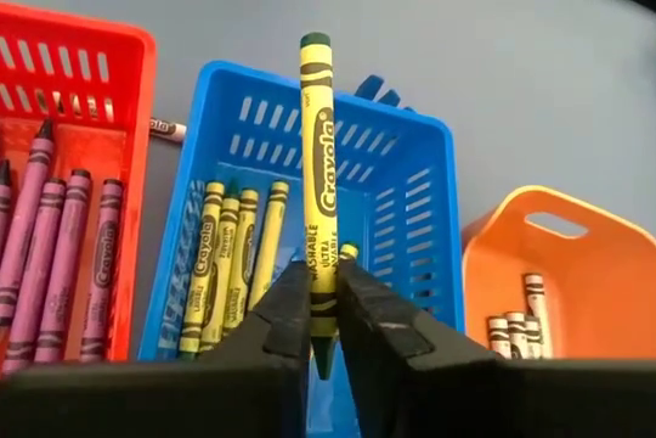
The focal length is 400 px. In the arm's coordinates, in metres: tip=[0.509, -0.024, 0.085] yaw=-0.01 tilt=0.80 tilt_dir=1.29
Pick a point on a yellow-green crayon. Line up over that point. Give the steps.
Yellow-green crayon: pixel (317, 170)
Spot straight below the gripper: (259, 326)
Offset right in the picture ≈ -0.007 m (measured parallel to the ground, though from here the point appears right of the landing spot)
Offset up in the picture ≈ 0.024 m
Picture right, in the arm's axes = (cos(yaw), sin(yaw)) = (cos(-0.01), sin(-0.01)) = (1.000, -0.010)
Picture up, in the arm's axes = (-sin(yaw), cos(yaw)) = (0.010, 1.000)
Move = offset right × picture right + offset up × picture up = -0.007 × (1.000, -0.010) + 0.024 × (0.010, 1.000) = (-0.007, 0.024) m
New position = tip + move = (0.509, -0.024) + (-0.007, 0.024) = (0.502, 0.000) m
Length of the move = √((-0.007)² + 0.024²) = 0.025 m
Lined up to begin with (within 0.02 m)? 0.025 ≥ 0.02, so no
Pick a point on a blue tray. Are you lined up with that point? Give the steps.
Blue tray: pixel (425, 209)
Spot straight below the gripper: (259, 326)
Offset right in the picture ≈ 0.066 m
Offset up in the picture ≈ 0.048 m
Picture right, in the arm's axes = (cos(yaw), sin(yaw)) = (cos(-0.01), sin(-0.01)) = (1.000, -0.010)
Picture up, in the arm's axes = (-sin(yaw), cos(yaw)) = (0.010, 1.000)
Move = offset right × picture right + offset up × picture up = 0.066 × (1.000, -0.010) + 0.048 × (0.010, 1.000) = (0.066, 0.047) m
New position = tip + move = (0.509, -0.024) + (0.066, 0.047) = (0.575, 0.023) m
Length of the move = √(0.066² + 0.047²) = 0.081 m
Lined up (within 0.02 m)? 0.081 ≥ 0.02, so no
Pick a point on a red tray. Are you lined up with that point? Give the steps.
Red tray: pixel (131, 73)
Spot straight below the gripper: (259, 326)
Offset right in the picture ≈ -0.065 m
Offset up in the picture ≈ 0.092 m
Picture right, in the arm's axes = (cos(yaw), sin(yaw)) = (cos(-0.01), sin(-0.01)) = (1.000, -0.010)
Picture up, in the arm's axes = (-sin(yaw), cos(yaw)) = (0.010, 1.000)
Move = offset right × picture right + offset up × picture up = -0.065 × (1.000, -0.010) + 0.092 × (0.010, 1.000) = (-0.064, 0.093) m
New position = tip + move = (0.509, -0.024) + (-0.064, 0.093) = (0.445, 0.069) m
Length of the move = √((-0.064)² + 0.093²) = 0.113 m
Lined up (within 0.02 m)? 0.113 ≥ 0.02, so no
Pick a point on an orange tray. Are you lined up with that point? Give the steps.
Orange tray: pixel (586, 292)
Spot straight below the gripper: (259, 326)
Offset right in the picture ≈ 0.177 m
Offset up in the picture ≈ 0.023 m
Picture right, in the arm's axes = (cos(yaw), sin(yaw)) = (cos(-0.01), sin(-0.01)) = (1.000, -0.010)
Picture up, in the arm's axes = (-sin(yaw), cos(yaw)) = (0.010, 1.000)
Move = offset right × picture right + offset up × picture up = 0.177 × (1.000, -0.010) + 0.023 × (0.010, 1.000) = (0.177, 0.021) m
New position = tip + move = (0.509, -0.024) + (0.177, 0.021) = (0.686, -0.003) m
Length of the move = √(0.177² + 0.021²) = 0.178 m
Lined up (within 0.02 m)? 0.178 ≥ 0.02, so no
